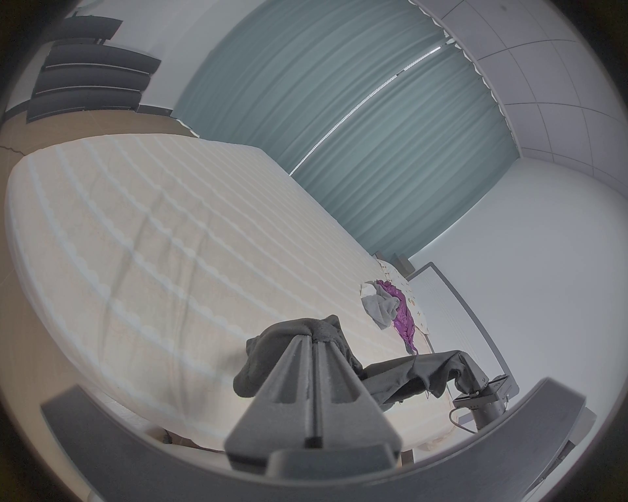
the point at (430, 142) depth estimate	1312 millimeters.
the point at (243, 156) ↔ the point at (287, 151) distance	806 millimeters.
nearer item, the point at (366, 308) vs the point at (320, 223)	The point at (366, 308).
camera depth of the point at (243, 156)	822 millimeters.
